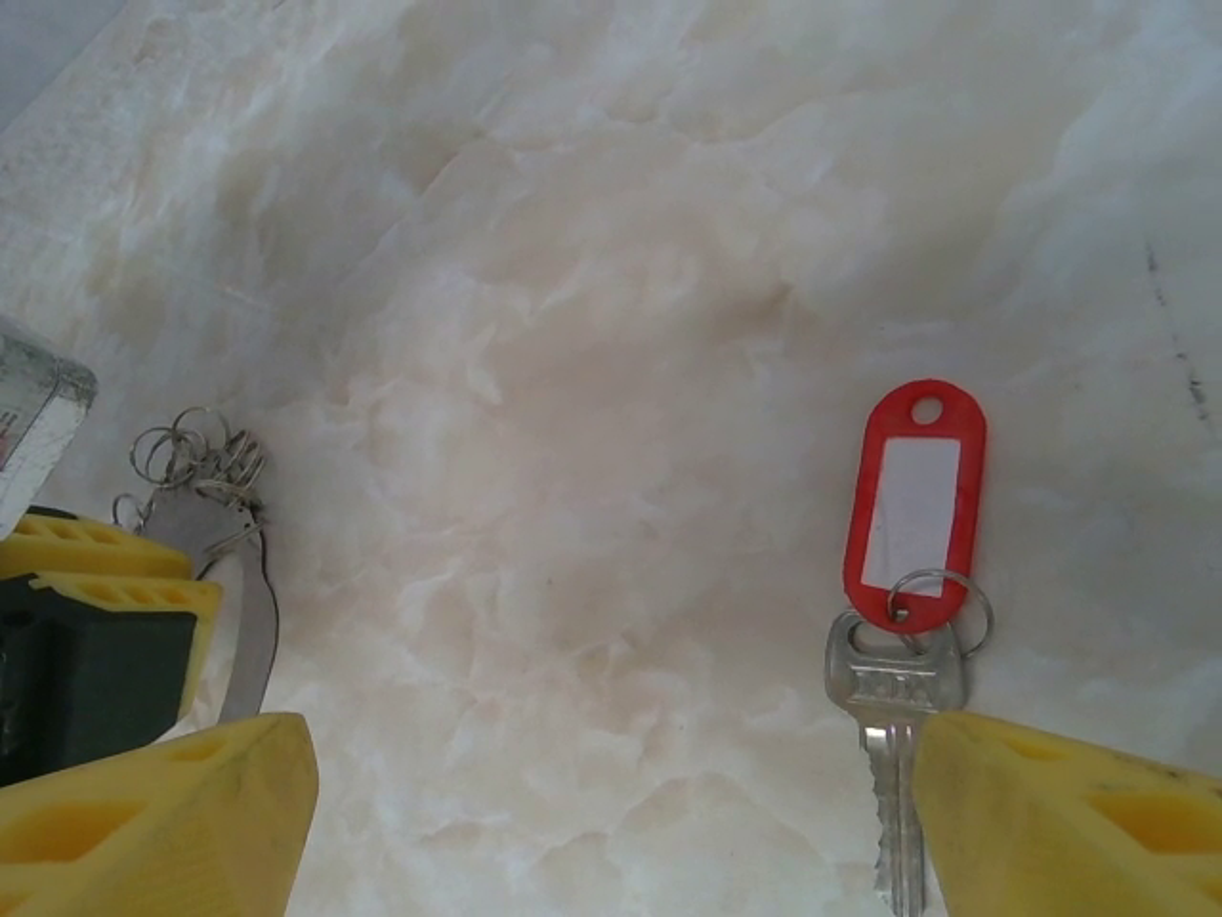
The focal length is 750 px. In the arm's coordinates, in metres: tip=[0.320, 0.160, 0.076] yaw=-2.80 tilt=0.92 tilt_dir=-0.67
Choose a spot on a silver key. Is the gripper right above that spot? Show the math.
Silver key: pixel (888, 688)
Spot straight below the gripper: (810, 727)
Error right in the picture ≈ 0.015 m
Error up in the picture ≈ 0.007 m
Picture right, in the arm's axes = (cos(yaw), sin(yaw)) = (cos(-2.80), sin(-2.80)) = (-0.942, -0.335)
Picture up, in the arm's axes = (-sin(yaw), cos(yaw)) = (0.335, -0.942)
Move = error right × picture right + error up × picture up = 0.015 × (-0.942, -0.335) + 0.007 × (0.335, -0.942) = (-0.012, -0.012) m
New position = tip + move = (0.320, 0.160) + (-0.012, -0.012) = (0.308, 0.148) m
Length of the move = √((-0.012)² + (-0.012)²) = 0.017 m
Lined up (within 0.02 m)? 0.017 < 0.02, so yes
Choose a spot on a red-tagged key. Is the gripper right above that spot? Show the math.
Red-tagged key: pixel (927, 430)
Spot straight below the gripper: (810, 727)
Error right in the picture ≈ 0.028 m
Error up in the picture ≈ 0.055 m
Picture right, in the arm's axes = (cos(yaw), sin(yaw)) = (cos(-2.80), sin(-2.80)) = (-0.942, -0.335)
Picture up, in the arm's axes = (-sin(yaw), cos(yaw)) = (0.335, -0.942)
Move = error right × picture right + error up × picture up = 0.028 × (-0.942, -0.335) + 0.055 × (0.335, -0.942) = (-0.008, -0.061) m
New position = tip + move = (0.320, 0.160) + (-0.008, -0.061) = (0.312, 0.099) m
Length of the move = √((-0.008)² + (-0.061)²) = 0.062 m
Lined up (within 0.02 m)? 0.062 ≥ 0.02, so no
